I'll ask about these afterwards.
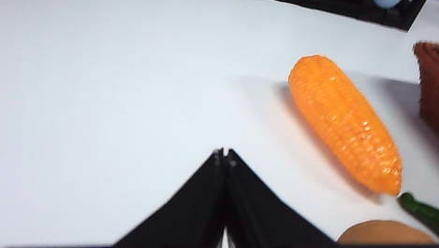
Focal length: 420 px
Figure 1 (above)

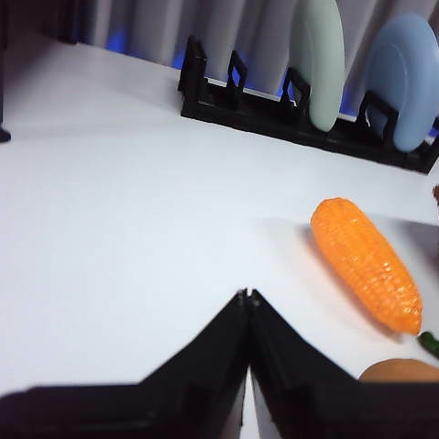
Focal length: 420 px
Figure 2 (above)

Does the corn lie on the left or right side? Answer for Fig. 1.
Right
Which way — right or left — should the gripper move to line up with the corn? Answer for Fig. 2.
Right
